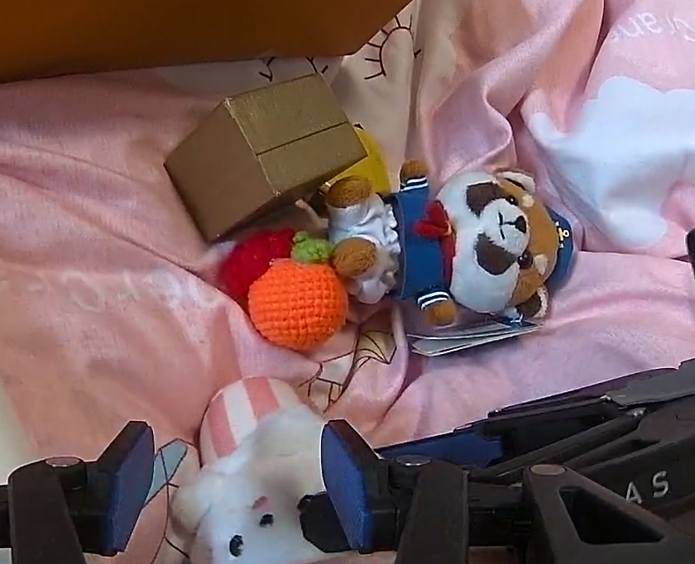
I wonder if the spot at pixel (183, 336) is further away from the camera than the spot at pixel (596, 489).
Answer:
yes
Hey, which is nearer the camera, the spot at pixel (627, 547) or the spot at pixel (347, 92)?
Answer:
The spot at pixel (627, 547) is in front.
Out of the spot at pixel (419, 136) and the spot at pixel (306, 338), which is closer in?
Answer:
The spot at pixel (306, 338) is nearer.
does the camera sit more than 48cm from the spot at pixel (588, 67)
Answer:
no
